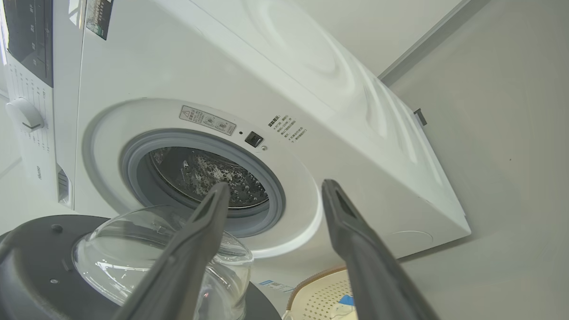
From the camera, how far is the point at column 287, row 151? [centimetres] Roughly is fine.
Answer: It's about 36 centimetres away.
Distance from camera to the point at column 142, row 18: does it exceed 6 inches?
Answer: yes
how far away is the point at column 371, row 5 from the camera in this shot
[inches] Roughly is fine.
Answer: I'd say 30 inches.
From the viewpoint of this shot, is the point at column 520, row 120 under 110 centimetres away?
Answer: yes
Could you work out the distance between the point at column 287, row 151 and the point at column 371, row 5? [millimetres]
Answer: Roughly 684 millimetres in a straight line.
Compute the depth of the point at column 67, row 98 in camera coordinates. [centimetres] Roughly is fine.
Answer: Somewhere near 33 centimetres.
